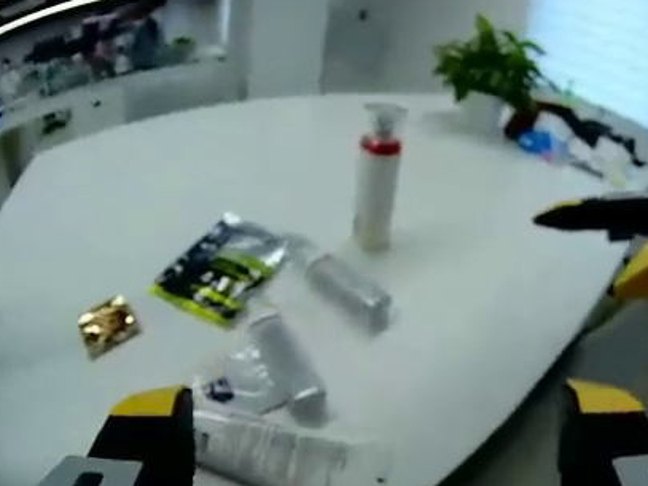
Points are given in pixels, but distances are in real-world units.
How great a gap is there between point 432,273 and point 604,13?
7.425 feet

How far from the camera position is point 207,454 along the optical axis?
0.577 ft

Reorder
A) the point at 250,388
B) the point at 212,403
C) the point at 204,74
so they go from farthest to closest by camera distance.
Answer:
the point at 204,74 > the point at 250,388 > the point at 212,403

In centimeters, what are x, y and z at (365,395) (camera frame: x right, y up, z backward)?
(3.0, -11.8, -24.2)

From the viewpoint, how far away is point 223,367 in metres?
0.260

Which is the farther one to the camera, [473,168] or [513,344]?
[473,168]

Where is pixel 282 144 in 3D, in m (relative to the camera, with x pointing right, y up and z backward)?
(-0.094, 0.215, -0.720)

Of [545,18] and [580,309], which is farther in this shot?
[545,18]

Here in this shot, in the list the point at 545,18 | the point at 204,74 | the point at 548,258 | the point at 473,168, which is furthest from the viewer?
the point at 545,18

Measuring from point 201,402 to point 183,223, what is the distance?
276 mm

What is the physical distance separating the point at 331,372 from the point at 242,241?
0.205 meters

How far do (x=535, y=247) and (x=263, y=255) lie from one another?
1.218ft

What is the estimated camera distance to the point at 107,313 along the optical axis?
295 millimetres

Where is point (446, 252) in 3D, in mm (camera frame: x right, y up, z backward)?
(152, -12, -403)

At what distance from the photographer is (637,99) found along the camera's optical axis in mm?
1211

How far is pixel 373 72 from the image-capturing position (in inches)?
114.66

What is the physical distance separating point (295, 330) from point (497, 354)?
18.7cm

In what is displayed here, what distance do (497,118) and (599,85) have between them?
1333 millimetres

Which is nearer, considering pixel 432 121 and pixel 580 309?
pixel 580 309

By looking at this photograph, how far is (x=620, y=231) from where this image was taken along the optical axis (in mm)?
201

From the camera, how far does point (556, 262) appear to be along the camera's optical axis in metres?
0.388

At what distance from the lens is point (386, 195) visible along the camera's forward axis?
1.191 feet

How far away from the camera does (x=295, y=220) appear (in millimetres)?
453
